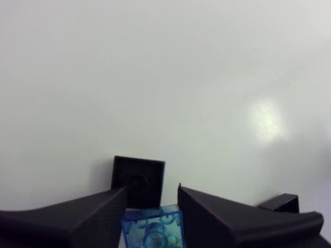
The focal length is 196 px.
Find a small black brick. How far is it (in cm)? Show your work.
Location: (138, 176)
Edge pixels: (112, 180), (161, 186)
Apparent size = √((161 − 112)² + (186 − 180)²) = 49 px
True size ≈ 3.1 cm
Distance = focal length × true size ÷ apparent size = 196 × 3.1 ÷ 49 = 12.4 cm
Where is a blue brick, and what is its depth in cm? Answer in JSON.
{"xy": [153, 233], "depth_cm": 10.4}
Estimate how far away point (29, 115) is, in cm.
14.2
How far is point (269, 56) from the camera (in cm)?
15.9
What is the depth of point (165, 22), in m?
0.16
